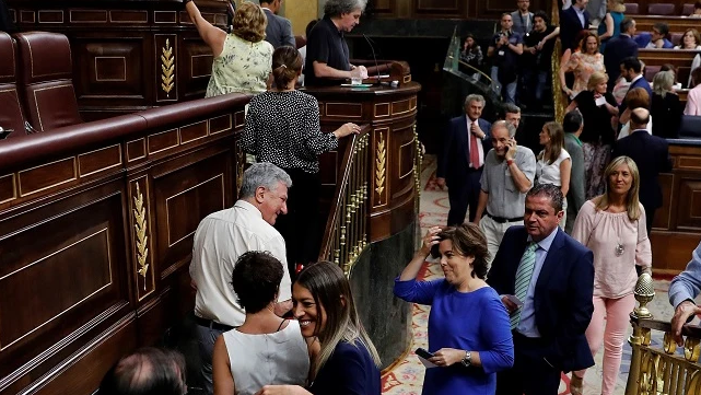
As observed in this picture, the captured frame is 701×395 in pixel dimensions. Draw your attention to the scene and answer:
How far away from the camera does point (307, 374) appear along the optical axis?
241cm

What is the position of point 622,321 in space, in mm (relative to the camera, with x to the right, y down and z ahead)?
(1521, 692, 4344)

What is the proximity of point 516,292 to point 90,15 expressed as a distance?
311 cm

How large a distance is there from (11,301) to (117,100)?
267 cm

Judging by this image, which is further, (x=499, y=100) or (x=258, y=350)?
(x=499, y=100)

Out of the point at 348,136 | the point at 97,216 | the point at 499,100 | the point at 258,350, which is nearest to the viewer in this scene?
the point at 258,350

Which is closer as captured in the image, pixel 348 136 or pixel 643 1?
pixel 348 136

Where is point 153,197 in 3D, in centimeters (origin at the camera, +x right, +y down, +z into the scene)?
(-84, 0, 327)

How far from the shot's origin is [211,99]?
150 inches

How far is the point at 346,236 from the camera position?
14.7 feet

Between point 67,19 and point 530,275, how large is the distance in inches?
128

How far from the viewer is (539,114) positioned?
32.1ft

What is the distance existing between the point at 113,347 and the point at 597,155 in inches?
195

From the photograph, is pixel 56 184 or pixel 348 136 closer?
pixel 56 184

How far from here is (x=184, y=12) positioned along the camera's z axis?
489 centimetres

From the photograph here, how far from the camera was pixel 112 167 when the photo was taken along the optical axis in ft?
9.53

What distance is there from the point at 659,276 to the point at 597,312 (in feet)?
10.3

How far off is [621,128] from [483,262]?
4459 millimetres

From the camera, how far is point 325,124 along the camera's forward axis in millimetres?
4946

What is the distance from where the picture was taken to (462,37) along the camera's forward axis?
43.9 feet

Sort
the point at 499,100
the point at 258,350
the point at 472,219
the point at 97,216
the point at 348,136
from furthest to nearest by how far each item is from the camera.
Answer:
the point at 499,100 > the point at 472,219 > the point at 348,136 > the point at 97,216 > the point at 258,350

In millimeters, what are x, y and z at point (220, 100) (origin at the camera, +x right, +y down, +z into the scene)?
(-649, -483, 3855)

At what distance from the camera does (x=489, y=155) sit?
5.38 m
